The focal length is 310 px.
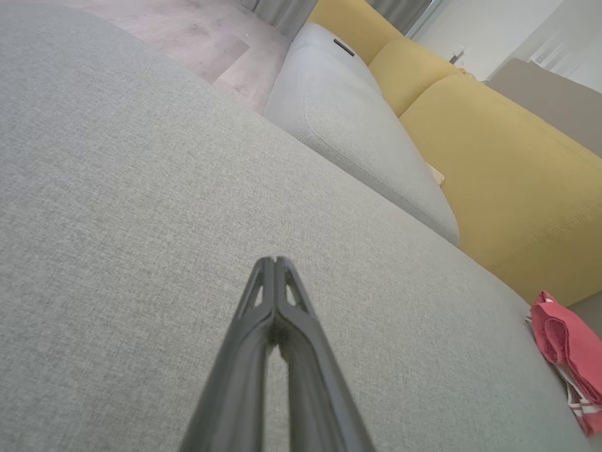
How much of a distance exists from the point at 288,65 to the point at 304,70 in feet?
1.264

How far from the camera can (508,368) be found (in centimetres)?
35.9

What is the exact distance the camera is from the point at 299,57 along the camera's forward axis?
4.309 feet

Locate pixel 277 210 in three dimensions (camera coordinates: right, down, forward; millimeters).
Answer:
(-22, -14, 280)

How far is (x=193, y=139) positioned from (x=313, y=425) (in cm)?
27.1

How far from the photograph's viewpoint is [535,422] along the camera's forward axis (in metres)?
0.330

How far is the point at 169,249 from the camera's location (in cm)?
18.8

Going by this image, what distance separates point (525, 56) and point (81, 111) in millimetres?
2141

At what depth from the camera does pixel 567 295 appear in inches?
32.95

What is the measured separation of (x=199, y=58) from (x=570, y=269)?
1633 mm

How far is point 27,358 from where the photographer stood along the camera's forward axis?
116 millimetres

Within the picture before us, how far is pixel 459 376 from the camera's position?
0.291m

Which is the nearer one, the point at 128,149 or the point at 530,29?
the point at 128,149

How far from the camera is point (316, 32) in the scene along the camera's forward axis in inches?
78.83

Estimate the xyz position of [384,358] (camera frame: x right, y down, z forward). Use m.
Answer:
(0.066, 0.105, 0.245)

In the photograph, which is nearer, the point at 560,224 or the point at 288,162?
the point at 288,162

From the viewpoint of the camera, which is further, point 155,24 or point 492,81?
point 492,81

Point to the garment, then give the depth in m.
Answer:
(580, 370), 0.432 m
